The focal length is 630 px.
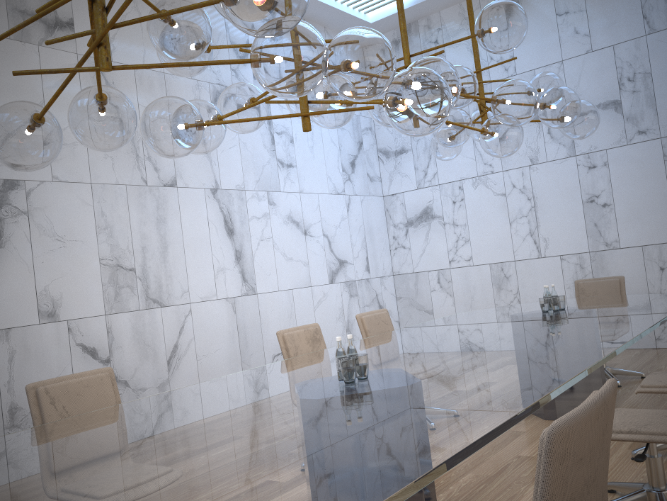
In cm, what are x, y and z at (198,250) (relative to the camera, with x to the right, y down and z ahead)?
(-147, 0, 687)

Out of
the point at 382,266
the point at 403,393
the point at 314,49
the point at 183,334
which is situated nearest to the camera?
the point at 314,49

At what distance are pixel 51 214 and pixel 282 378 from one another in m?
3.32

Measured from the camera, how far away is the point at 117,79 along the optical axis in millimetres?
6334

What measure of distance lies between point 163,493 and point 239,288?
5668 millimetres

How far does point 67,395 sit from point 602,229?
22.0 feet

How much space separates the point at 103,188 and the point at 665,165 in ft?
20.7

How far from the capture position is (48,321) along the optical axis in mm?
5479

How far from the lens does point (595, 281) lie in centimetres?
645

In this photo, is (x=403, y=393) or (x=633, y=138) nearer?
(x=403, y=393)

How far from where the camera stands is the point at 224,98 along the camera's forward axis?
3423mm

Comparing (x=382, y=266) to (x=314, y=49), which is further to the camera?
(x=382, y=266)

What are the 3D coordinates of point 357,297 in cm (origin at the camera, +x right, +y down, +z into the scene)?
(35, 68, 905)

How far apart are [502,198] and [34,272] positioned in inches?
235

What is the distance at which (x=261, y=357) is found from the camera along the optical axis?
7412mm

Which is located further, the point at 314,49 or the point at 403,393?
the point at 403,393

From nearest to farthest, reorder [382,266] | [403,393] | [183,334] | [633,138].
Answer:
[403,393], [183,334], [633,138], [382,266]

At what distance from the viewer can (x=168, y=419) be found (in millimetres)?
2644

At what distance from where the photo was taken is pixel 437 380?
8.99 feet

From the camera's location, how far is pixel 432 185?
9.35m

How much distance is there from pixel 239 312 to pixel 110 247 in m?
1.76

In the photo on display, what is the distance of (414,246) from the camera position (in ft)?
31.4

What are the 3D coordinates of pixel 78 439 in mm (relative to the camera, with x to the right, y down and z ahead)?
(-991, 736, 2457)
